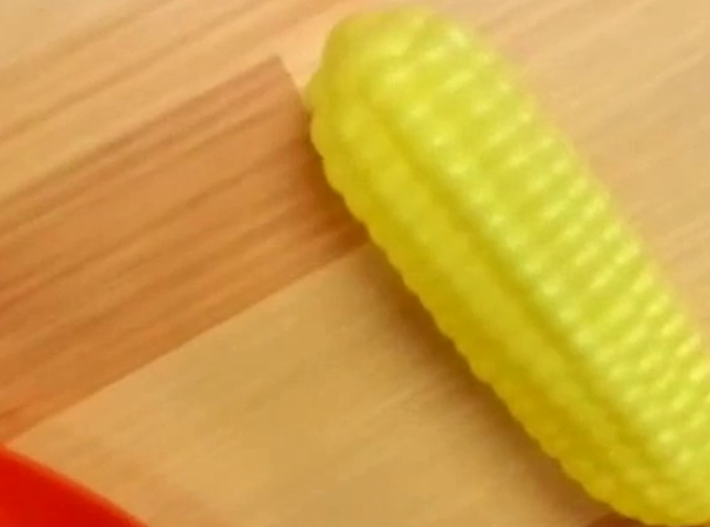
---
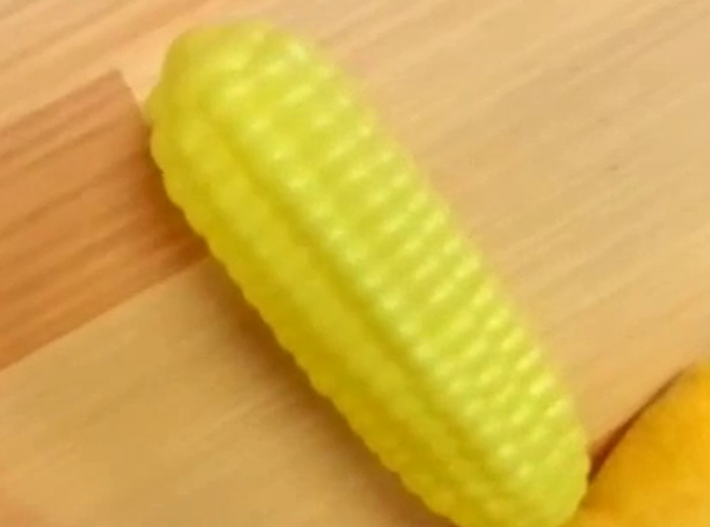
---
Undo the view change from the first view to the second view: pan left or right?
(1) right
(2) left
2
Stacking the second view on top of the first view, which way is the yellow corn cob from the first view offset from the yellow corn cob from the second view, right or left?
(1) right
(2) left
1
